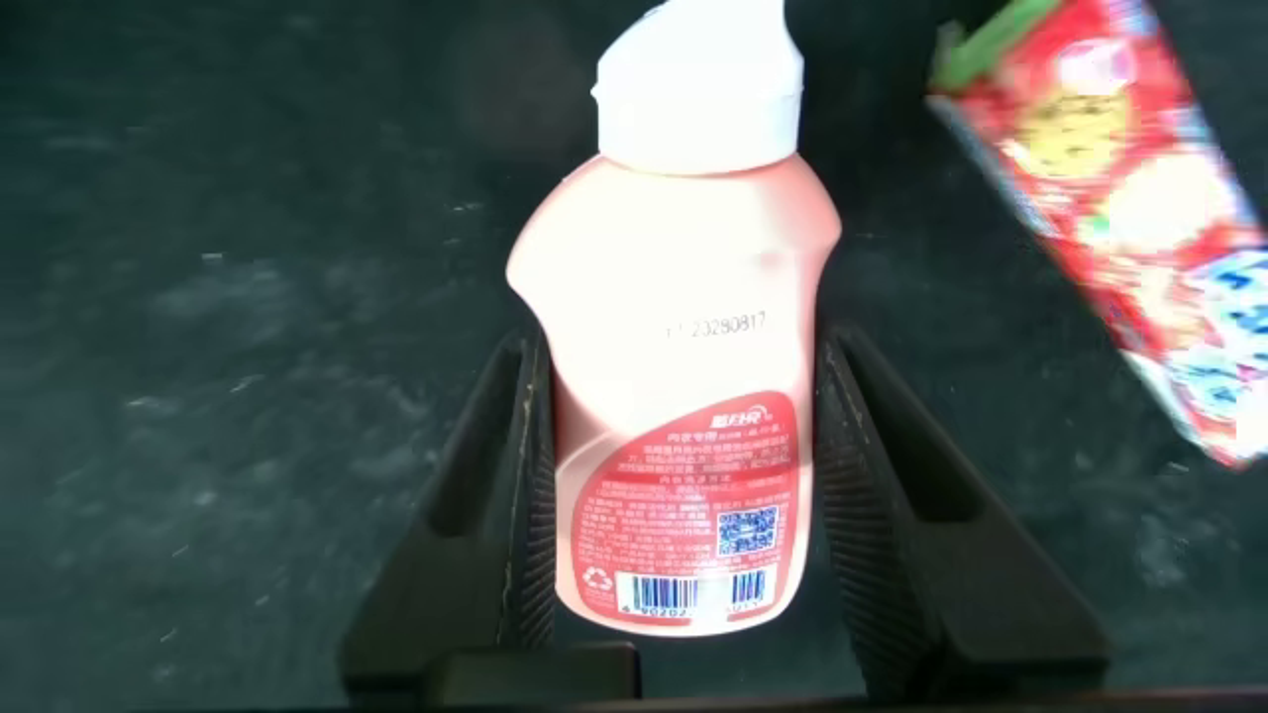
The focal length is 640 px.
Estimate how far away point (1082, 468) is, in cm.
17.0
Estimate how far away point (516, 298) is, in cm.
14.2
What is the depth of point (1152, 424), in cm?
16.5
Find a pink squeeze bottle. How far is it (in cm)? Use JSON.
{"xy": [676, 244], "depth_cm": 9.3}
